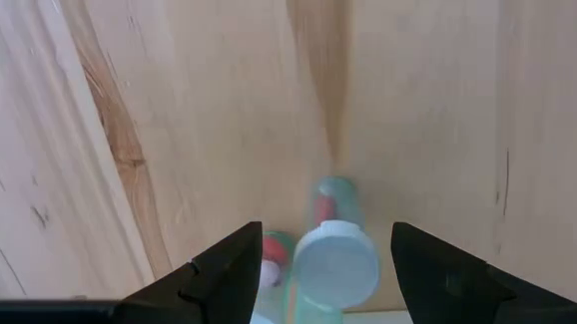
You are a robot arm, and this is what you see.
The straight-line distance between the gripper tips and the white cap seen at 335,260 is 9 millimetres.
